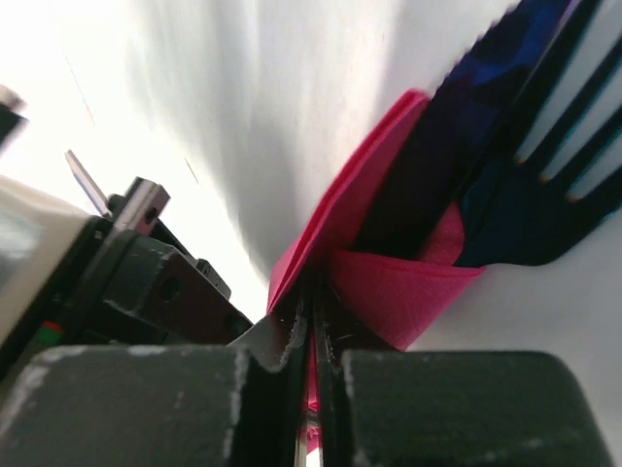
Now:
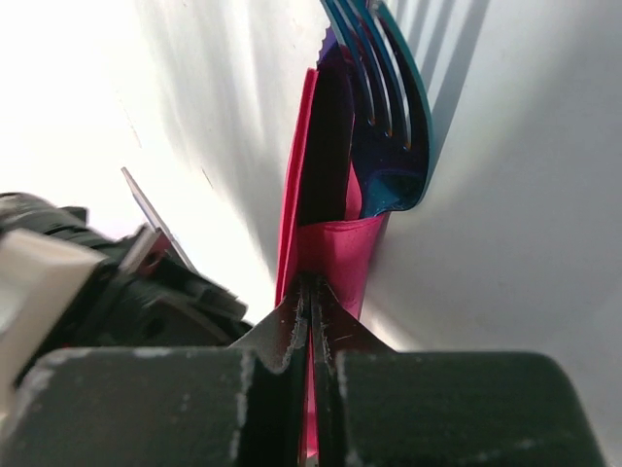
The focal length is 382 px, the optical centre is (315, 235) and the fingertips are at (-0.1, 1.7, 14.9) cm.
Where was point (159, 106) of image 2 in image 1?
[127, 74]
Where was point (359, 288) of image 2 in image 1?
[419, 328]
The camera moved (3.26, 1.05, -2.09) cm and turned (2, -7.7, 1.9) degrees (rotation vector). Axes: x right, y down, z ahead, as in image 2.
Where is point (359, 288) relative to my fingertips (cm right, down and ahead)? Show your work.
Match in image 1: (419, 328)
Lens distortion: small
Without the rotation = (419, 328) rotated by (-2, 7.7, -1.9) degrees = (481, 343)
Shift in x = 481 - 359 = 122 px
Pixels from centre = 481 - 315 = 166 px
Depth = (focal length * move right - pixels from centre * move ahead) / shift = (382 * 3.26 - 166 * (-2.09)) / 122 = (1245.32 - (-346.94)) / 122 = 1592.26 / 122 = 13.1 cm
Right of the camera = (x - centre x) * depth / focal length = (359 - 315) * 13.1 / 382 = 1.5 cm
Down from the camera = (y - centre y) * depth / focal length = (288 - 235) * 13.1 / 382 = 1.8 cm
Offset = (right, down, depth) - fingertips = (1.5, 1.8, 13.1) - (-0.1, 1.7, 14.9) = (1.6, 0.1, -1.8) cm
Would closing now pinch that exact spot? maybe
